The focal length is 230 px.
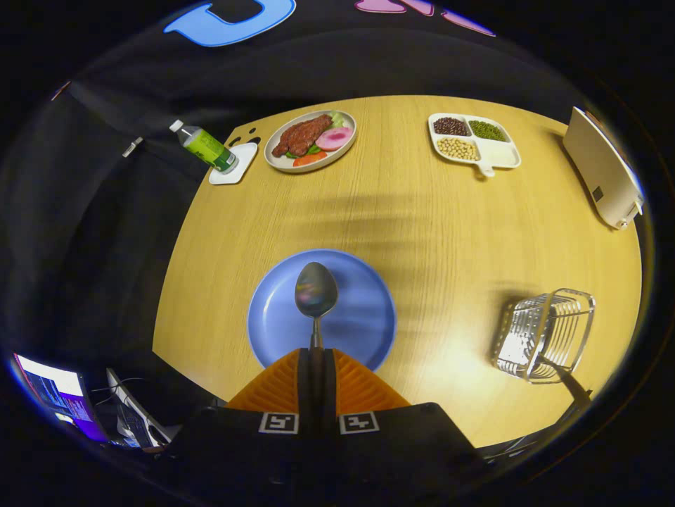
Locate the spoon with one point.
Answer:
[316, 290]

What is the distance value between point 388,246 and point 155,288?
0.870m

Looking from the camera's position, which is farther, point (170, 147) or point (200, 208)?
point (170, 147)

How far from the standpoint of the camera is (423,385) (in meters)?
0.226

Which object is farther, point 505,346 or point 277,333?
point 277,333

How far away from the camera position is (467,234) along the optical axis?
0.276 meters

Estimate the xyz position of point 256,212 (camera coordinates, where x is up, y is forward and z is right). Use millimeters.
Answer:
(93, 423, -155)

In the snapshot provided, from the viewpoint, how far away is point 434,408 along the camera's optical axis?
0.065m

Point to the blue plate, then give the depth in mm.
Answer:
(356, 331), 272 mm

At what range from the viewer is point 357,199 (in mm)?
359

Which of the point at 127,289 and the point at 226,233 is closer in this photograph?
the point at 226,233

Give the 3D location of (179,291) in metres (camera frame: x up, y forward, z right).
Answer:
(-0.093, 0.420, -0.349)

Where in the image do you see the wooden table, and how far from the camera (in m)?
(426, 224), 0.304 m

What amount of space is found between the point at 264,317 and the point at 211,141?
45.3cm

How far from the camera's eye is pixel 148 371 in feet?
1.862

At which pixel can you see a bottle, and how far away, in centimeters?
(204, 146), 40.0 centimeters

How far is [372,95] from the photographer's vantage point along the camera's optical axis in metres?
0.472

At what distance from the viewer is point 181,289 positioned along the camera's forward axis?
41.9 cm

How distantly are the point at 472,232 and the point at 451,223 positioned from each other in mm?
34

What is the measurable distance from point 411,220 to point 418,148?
173 millimetres

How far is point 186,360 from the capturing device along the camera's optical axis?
348 mm
